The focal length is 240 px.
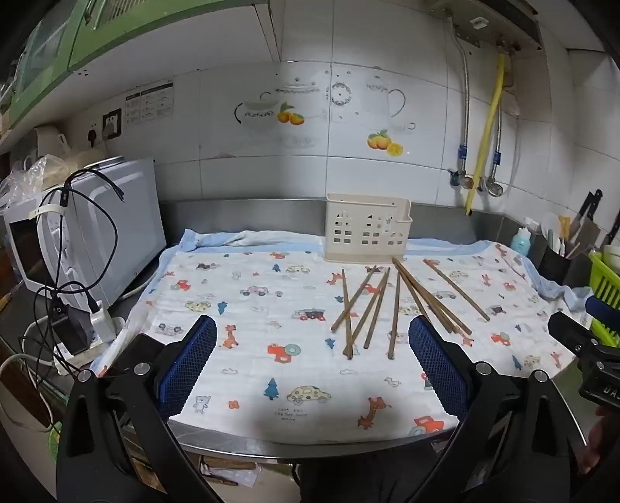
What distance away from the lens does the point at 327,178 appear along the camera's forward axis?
0.59m

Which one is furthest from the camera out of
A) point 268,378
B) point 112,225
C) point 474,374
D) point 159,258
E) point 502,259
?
point 502,259

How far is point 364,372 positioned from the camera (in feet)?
0.92

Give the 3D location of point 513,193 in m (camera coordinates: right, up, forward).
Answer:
(0.698, 0.197, 0.591)

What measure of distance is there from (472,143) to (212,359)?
81.5 centimetres

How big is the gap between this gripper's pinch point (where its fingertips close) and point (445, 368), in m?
0.08

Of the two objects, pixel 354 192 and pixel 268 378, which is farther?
pixel 354 192

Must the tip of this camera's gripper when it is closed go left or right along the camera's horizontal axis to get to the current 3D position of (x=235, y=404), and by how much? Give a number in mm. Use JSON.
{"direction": "left", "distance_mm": 90}

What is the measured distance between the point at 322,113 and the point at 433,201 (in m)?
0.40

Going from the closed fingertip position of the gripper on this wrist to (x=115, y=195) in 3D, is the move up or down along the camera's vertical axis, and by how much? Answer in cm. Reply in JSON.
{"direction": "up", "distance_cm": 14.0}

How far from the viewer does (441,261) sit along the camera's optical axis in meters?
0.55

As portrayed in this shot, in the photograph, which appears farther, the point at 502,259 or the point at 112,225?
the point at 502,259

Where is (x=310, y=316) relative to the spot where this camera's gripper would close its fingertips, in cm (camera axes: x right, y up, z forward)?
(-0.2, -7.3, 24.8)

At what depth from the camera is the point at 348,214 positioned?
48.6 cm

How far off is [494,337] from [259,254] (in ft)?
1.73

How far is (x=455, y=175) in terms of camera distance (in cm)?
58.1

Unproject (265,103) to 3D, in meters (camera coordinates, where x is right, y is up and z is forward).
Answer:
(-0.113, 0.354, 0.491)

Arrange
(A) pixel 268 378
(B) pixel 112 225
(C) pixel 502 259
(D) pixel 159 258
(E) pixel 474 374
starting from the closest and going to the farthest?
(E) pixel 474 374 → (A) pixel 268 378 → (B) pixel 112 225 → (D) pixel 159 258 → (C) pixel 502 259

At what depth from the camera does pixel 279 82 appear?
46.8cm

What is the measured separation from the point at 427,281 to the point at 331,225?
24.4 centimetres

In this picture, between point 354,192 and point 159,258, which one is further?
point 354,192

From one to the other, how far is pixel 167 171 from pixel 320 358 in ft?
1.96

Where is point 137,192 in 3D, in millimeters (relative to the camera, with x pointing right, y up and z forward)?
(-379, 125, 404)

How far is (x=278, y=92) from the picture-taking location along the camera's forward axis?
480 millimetres

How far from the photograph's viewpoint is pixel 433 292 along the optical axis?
44.0cm

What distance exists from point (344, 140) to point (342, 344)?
18.38 inches

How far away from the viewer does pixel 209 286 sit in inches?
16.94
